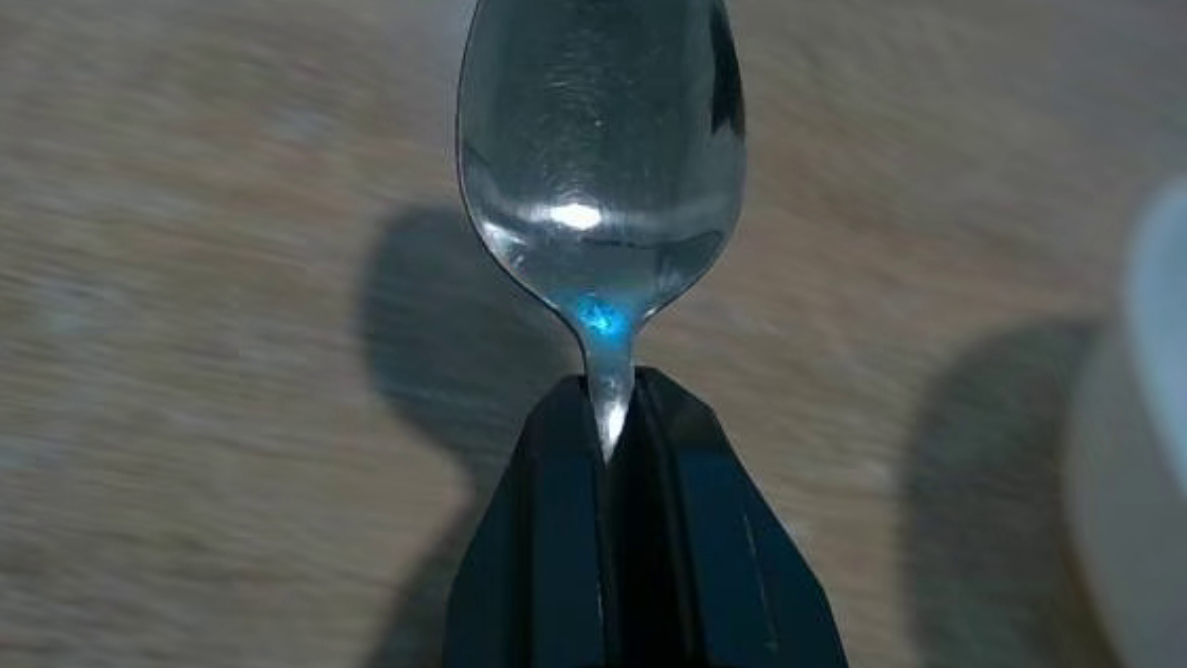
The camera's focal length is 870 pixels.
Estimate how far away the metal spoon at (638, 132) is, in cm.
12.2
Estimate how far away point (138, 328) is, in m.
0.14
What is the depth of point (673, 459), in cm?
8.2
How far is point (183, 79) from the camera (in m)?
0.18
